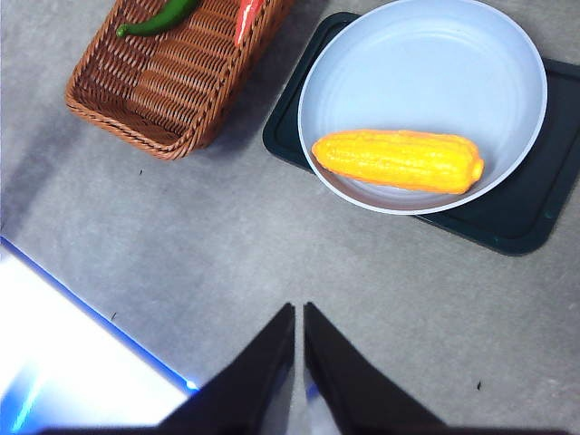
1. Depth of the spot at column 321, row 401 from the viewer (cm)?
approx. 8.6 centimetres
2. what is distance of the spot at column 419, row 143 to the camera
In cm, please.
approx. 30.6 centimetres
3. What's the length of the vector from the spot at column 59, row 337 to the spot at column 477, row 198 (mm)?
approx. 437 millimetres
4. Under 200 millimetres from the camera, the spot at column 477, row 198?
nope
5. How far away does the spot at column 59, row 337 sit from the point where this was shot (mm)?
approx. 439 millimetres
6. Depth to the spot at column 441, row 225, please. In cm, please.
approx. 33.0 centimetres
